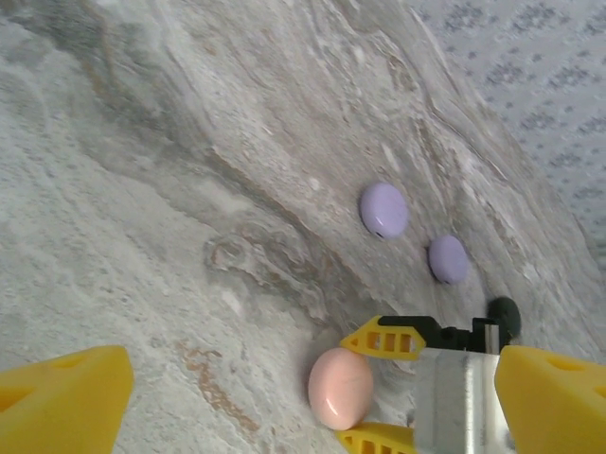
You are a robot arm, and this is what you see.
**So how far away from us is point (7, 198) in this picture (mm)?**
166 mm.

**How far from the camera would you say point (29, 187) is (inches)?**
6.8 in.

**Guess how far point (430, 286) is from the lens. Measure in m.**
0.362 m.

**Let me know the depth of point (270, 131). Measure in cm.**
27.7 cm.

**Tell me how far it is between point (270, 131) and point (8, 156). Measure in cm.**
15.8 cm.

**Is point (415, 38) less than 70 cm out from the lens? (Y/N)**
Y.

